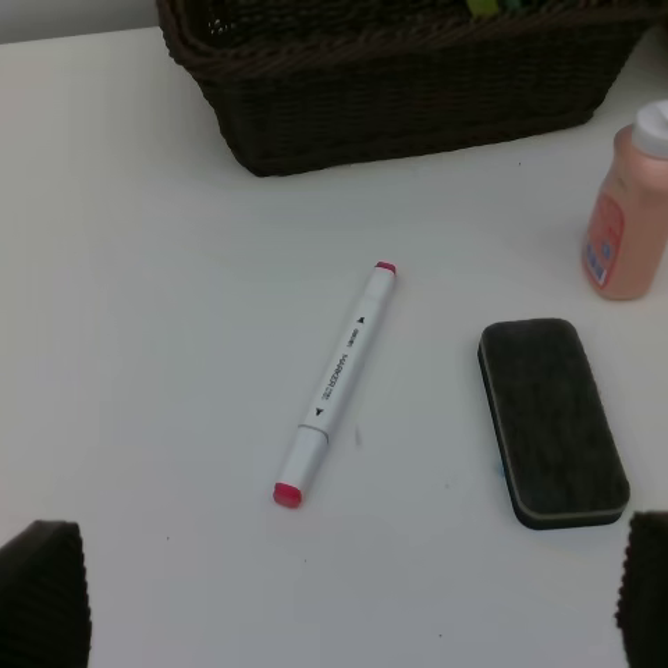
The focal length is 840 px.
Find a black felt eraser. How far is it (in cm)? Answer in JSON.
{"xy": [565, 479], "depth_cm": 38.1}
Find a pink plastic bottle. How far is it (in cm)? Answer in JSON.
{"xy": [628, 235], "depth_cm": 42.5}
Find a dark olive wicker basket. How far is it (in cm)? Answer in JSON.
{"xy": [315, 84], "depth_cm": 46.1}
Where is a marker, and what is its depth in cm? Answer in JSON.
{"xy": [315, 432], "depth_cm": 40.3}
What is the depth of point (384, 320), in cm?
45.9
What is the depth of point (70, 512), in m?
0.40
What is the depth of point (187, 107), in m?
0.57
